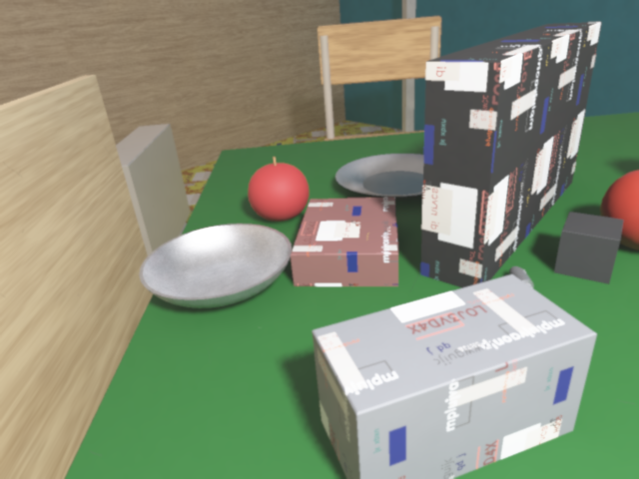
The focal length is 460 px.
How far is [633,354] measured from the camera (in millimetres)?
318

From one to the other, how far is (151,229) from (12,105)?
1.284 m

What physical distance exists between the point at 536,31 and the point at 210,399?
0.461 meters

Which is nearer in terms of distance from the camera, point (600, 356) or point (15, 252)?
point (600, 356)

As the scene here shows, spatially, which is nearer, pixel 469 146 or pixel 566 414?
pixel 566 414

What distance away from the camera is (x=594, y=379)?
30.1 centimetres

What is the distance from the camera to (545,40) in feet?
1.294

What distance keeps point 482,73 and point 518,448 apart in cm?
23.9

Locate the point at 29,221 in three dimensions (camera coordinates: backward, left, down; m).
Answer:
(-0.574, 0.359, -0.023)

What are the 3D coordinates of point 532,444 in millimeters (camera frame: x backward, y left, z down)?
(-260, -120, 115)

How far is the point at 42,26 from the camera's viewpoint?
2323 millimetres

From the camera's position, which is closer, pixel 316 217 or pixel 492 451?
pixel 492 451

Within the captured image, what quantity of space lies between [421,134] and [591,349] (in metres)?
0.656

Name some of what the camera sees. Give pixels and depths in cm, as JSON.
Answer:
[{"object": "plate", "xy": [384, 176], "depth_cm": 65.5}, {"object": "box", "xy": [346, 243], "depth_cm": 42.0}]

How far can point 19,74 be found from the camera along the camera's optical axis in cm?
231.7

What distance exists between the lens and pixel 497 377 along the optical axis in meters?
0.223

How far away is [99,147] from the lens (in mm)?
786

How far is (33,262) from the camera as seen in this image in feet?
1.882
